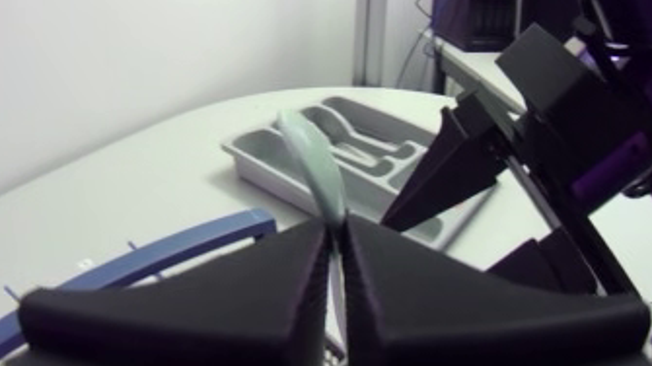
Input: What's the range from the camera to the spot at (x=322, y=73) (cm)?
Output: 128.6 centimetres
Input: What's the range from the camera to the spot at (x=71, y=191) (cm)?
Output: 62.6 centimetres
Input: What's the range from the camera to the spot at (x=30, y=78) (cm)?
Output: 59.6 centimetres
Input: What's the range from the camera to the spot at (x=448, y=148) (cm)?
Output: 23.2 centimetres
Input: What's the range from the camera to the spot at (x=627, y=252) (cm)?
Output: 52.2 centimetres
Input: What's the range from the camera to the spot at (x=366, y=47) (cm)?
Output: 101.2 centimetres
